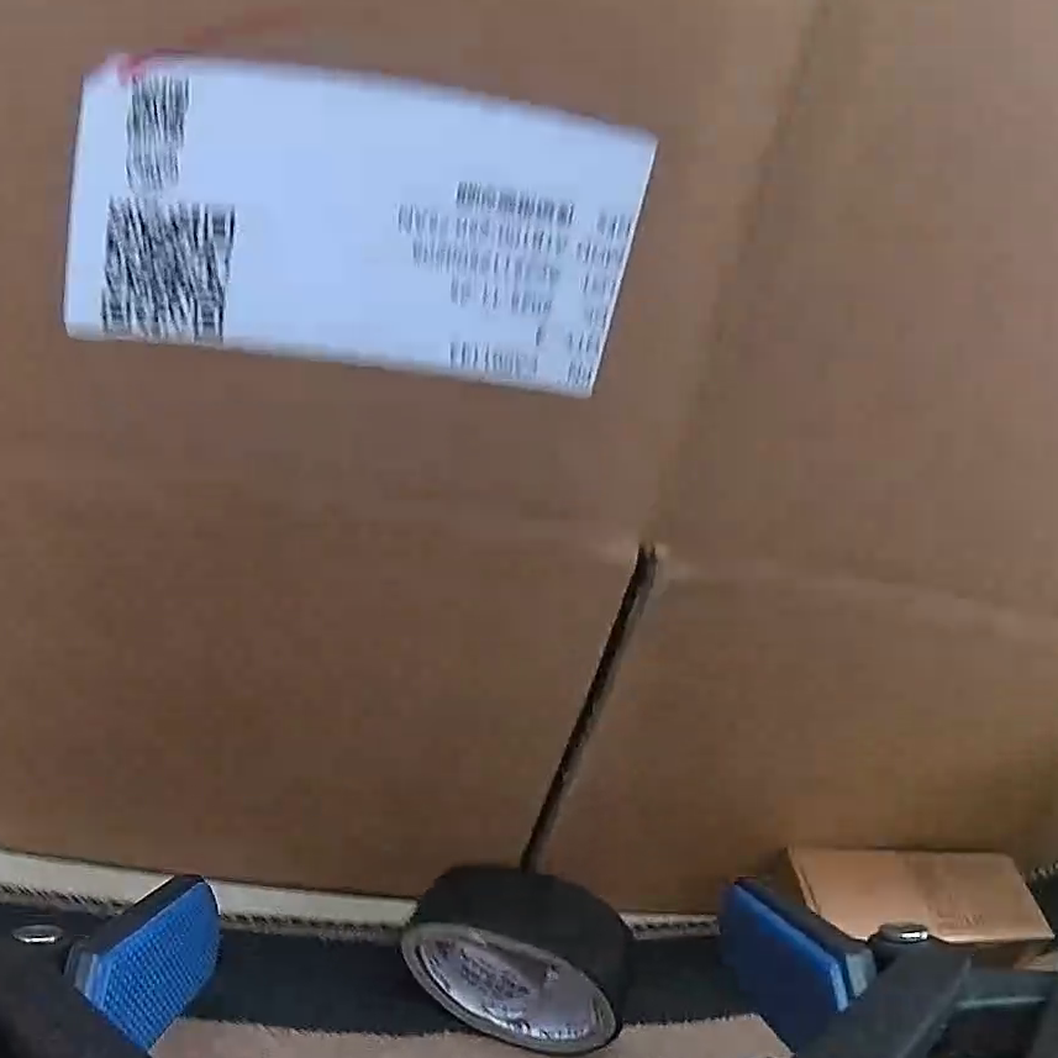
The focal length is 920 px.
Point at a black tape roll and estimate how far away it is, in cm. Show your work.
Location: (525, 957)
Edge pixels: (403, 931), (627, 982)
Size in the image = sqrt((627 - 403)^2 + (982 - 931)^2) = 230 px
Real size: about 4.4 cm
Depth = focal length * real size / size in the image = 920 * 4.4 / 230 = 17.6 cm
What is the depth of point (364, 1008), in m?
0.169
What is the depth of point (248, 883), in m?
0.192
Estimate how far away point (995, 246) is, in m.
0.132
